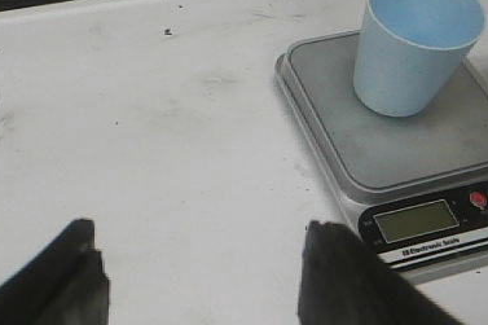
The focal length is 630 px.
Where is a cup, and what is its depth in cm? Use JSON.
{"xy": [422, 18], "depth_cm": 44.6}
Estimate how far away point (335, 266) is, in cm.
10.8
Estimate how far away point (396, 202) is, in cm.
42.9
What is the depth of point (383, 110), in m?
0.451
